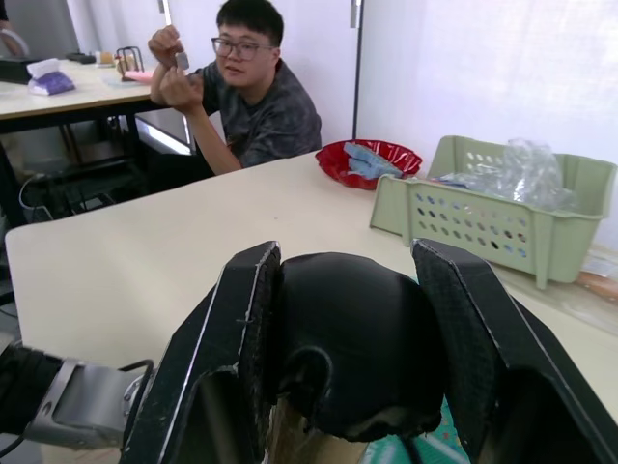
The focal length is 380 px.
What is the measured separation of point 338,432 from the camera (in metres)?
0.063

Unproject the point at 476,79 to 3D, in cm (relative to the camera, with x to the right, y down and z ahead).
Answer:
(34.9, -30.8, 78.5)

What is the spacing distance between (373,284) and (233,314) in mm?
32

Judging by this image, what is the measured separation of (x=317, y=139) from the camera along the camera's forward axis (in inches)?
46.53

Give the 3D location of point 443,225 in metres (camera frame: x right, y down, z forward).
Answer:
(0.202, -0.003, 0.569)

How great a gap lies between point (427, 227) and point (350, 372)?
54.9cm

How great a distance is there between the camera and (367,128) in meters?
1.060

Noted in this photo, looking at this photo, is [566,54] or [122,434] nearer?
[122,434]

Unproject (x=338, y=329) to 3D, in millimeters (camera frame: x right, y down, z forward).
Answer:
(5, 19, 70)

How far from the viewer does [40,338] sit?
1.533 ft

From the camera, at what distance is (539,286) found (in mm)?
506

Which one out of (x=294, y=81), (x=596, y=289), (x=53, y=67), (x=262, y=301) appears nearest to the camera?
(x=262, y=301)

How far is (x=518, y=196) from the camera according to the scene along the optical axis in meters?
0.533

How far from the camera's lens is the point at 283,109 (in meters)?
1.107

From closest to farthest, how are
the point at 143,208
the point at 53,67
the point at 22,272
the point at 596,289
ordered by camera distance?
1. the point at 596,289
2. the point at 22,272
3. the point at 143,208
4. the point at 53,67

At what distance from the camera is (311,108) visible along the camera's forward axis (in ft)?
3.763

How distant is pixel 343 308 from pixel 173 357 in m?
0.032

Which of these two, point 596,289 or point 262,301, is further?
point 596,289

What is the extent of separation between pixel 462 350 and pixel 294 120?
1.099 metres

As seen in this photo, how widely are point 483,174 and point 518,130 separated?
0.146 m

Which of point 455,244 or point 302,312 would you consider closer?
point 302,312

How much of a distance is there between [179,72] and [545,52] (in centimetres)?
87.2

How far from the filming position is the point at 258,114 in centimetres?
115.4
